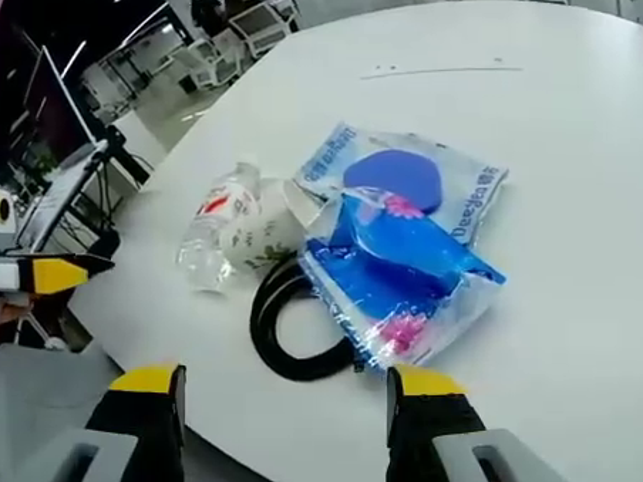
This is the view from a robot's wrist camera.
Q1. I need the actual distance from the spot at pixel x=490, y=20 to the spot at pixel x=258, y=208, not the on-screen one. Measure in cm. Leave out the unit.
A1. 74.7

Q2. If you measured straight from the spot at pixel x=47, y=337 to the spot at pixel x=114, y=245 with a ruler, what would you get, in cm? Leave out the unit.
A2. 118.8

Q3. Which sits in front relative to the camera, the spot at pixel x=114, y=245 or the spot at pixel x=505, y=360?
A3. spot at pixel x=505, y=360

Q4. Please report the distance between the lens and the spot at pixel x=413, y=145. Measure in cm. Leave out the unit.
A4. 30.7

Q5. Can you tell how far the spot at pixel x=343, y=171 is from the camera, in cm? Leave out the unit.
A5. 33.1

